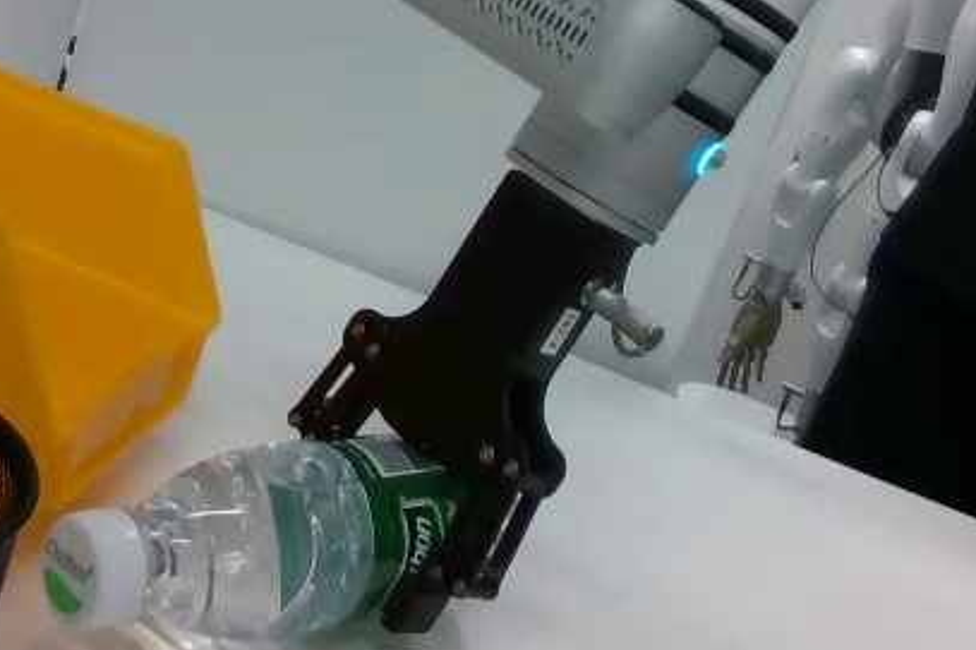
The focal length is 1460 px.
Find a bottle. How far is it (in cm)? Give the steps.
Location: (284, 540)
Endpoints: (242, 452), (265, 636)
Span in pixels = sqrt((265 - 242)**2 + (636 - 452)**2) = 185 px
True span ~ 5.2 cm
Depth = focal length * true span / span in pixels = 1460 * 5.2 / 185 = 41.0 cm
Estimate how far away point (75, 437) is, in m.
0.454
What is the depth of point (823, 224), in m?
2.295
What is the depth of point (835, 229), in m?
2.317
